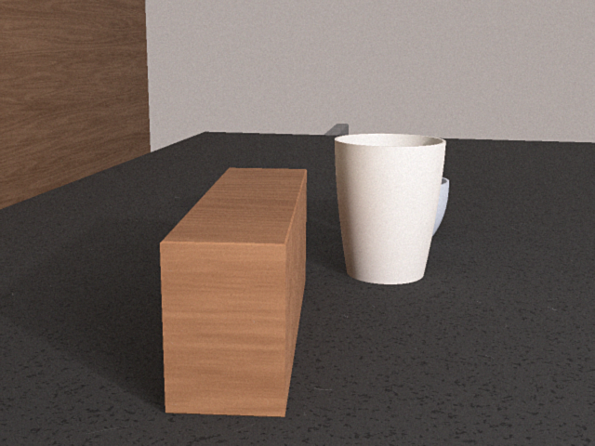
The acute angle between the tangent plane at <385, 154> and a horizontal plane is 88 deg.
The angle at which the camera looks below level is 13 deg.
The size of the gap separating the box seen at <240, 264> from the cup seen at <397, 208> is 25mm.
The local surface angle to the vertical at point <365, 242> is 8 deg.
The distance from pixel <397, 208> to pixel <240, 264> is 212mm.
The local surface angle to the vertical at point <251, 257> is 0 deg.
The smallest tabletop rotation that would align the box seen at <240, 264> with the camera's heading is 3 deg.
